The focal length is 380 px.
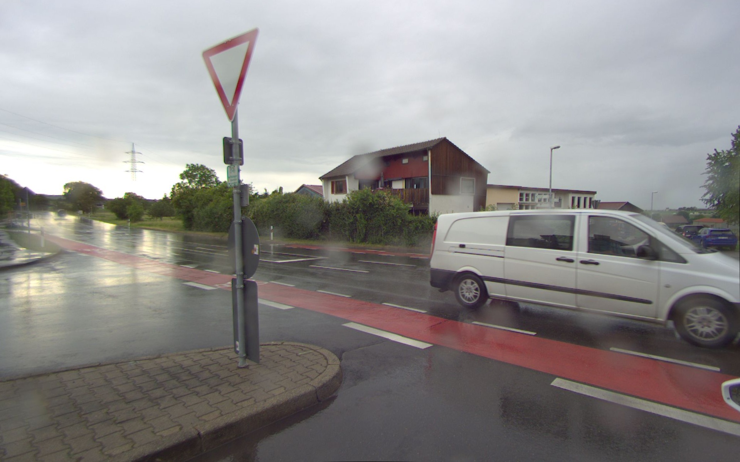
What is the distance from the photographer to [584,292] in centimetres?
594

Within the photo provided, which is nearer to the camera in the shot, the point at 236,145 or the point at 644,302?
the point at 236,145

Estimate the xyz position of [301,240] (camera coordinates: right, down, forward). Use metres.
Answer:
(-5.05, 0.43, 26.85)

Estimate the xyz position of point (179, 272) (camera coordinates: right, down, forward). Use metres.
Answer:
(-5.80, 1.13, 11.39)

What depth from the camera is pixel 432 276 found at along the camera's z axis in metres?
7.81

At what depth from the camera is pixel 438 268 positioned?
25.1 feet

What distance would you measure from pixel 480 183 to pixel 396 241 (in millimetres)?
29327

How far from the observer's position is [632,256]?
562 centimetres

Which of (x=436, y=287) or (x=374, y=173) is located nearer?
(x=436, y=287)

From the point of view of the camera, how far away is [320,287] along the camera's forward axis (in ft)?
29.1

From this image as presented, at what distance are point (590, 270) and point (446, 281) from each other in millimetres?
2583

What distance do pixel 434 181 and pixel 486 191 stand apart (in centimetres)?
756

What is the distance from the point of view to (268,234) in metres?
31.4

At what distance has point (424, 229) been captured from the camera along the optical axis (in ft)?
26.4

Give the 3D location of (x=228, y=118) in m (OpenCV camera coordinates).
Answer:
(-1.34, -1.04, 3.54)

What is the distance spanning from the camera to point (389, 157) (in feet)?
123

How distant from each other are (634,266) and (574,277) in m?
0.82

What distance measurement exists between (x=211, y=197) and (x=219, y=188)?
10.00ft

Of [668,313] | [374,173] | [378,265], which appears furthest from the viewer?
[374,173]

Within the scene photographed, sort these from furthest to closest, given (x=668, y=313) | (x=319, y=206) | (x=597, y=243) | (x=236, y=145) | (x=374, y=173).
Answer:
(x=374, y=173)
(x=319, y=206)
(x=597, y=243)
(x=668, y=313)
(x=236, y=145)

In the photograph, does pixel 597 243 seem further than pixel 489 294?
No

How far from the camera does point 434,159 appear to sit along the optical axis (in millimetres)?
32198

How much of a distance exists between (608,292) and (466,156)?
98.8 feet
